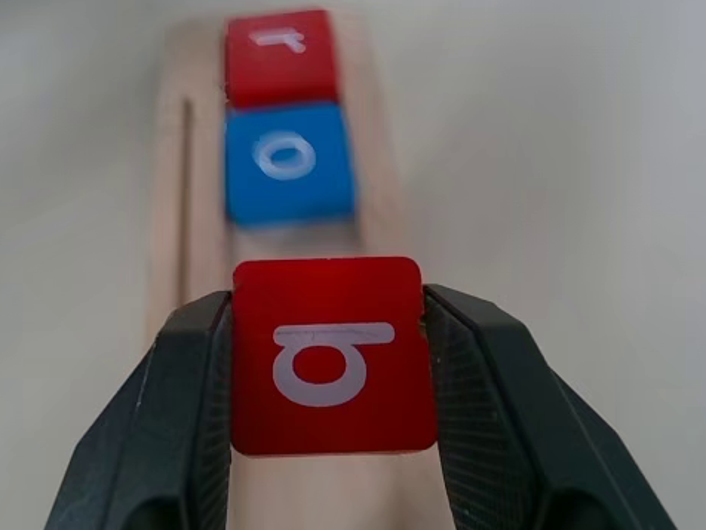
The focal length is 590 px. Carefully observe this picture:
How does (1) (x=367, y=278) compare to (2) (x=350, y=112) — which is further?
(2) (x=350, y=112)

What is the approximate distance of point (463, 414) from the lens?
7.9cm

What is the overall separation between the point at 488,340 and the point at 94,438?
0.159ft

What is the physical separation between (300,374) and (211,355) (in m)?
0.02

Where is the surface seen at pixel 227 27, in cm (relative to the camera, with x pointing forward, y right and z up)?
(16.4, -3.6, 6.8)

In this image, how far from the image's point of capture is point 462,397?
0.261 feet

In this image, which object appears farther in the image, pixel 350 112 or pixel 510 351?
pixel 350 112

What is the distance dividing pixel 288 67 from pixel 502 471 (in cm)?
11.7

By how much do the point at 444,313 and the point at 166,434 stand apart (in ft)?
0.15

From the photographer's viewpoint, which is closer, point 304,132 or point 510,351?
point 510,351

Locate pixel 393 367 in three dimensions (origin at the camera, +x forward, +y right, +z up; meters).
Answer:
(0.096, 0.006, -0.017)

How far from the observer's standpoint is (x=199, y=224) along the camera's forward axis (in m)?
0.14

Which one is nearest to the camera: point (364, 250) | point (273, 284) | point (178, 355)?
point (178, 355)

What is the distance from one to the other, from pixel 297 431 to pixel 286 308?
2.0 centimetres

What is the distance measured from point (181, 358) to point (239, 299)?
0.03 m

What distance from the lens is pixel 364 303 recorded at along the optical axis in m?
0.10

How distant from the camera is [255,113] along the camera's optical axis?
145 millimetres

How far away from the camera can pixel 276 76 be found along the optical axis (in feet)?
0.49

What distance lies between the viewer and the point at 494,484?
0.225 feet

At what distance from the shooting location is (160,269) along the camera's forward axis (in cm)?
13.4

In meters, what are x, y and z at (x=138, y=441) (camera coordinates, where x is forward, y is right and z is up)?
(0.061, -0.023, -0.019)

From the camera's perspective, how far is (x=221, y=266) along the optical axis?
5.24 inches

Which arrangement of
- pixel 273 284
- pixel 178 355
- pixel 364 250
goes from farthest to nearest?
pixel 364 250, pixel 273 284, pixel 178 355
